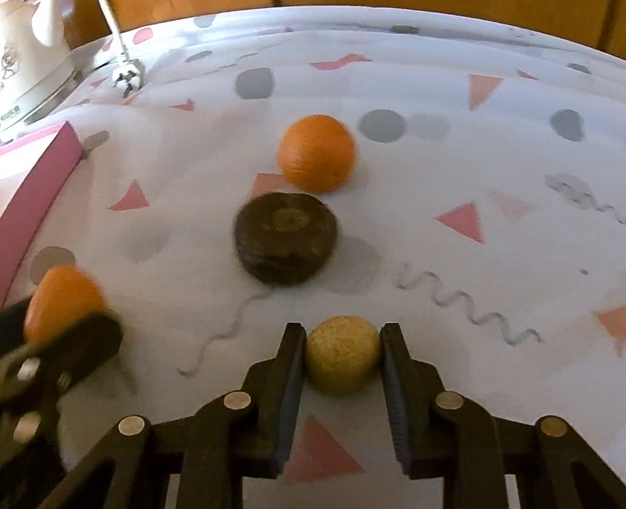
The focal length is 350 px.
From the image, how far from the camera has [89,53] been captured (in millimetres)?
357

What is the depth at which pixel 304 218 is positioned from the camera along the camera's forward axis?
0.141 m

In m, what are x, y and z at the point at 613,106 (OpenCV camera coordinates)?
(0.222, -0.109, 0.174)

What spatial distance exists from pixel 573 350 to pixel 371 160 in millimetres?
141

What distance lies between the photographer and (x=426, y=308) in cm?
13.5

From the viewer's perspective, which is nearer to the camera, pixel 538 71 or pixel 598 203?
pixel 598 203

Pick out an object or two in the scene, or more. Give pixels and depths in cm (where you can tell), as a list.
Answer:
- dark brown round fruit [286,237]: 13.6 cm
- small tan round fruit [343,355]: 10.4 cm
- white teapot-style kettle [17,67]

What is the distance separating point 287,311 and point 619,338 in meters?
0.146

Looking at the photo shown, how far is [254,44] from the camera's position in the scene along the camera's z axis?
0.300 m

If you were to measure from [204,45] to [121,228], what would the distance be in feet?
0.870

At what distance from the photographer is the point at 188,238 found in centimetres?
16.6

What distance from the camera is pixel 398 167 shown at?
18.5cm

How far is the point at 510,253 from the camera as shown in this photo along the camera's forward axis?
145 mm

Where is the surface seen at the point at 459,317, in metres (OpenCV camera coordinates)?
(0.057, 0.026, 0.130)

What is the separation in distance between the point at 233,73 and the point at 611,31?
1.343ft

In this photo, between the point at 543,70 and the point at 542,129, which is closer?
the point at 542,129

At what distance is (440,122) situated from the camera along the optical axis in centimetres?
20.2

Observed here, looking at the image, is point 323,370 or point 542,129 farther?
point 542,129
